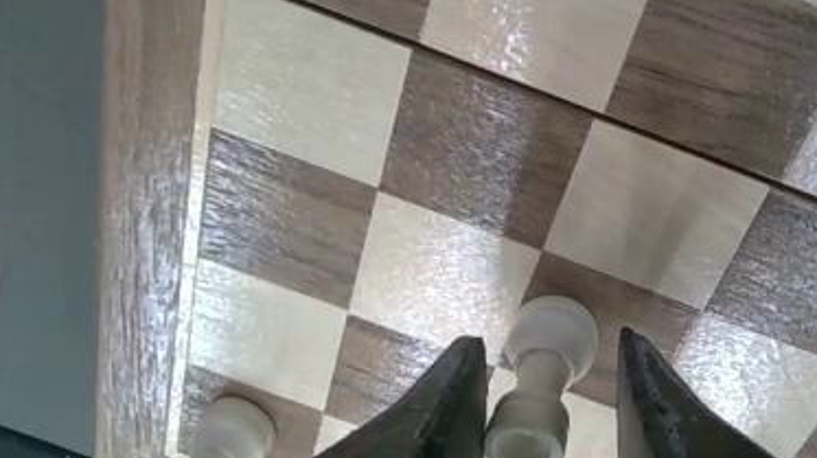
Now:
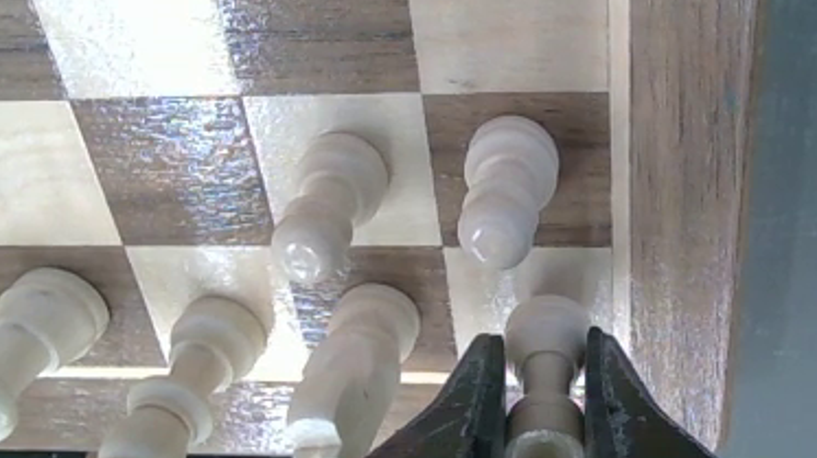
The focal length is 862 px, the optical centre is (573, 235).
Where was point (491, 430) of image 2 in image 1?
on the gripper
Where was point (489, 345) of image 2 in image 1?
on the gripper
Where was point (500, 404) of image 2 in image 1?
on the gripper
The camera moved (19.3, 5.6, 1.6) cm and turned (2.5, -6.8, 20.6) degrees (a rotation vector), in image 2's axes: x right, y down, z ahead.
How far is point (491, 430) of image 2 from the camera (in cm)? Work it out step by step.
Same point in image 1: it moves with the camera, so can't triangulate
Estimated depth: about 10.3 cm
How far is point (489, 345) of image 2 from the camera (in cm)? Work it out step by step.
Same point in image 1: it moves with the camera, so can't triangulate
Estimated depth: about 13.6 cm
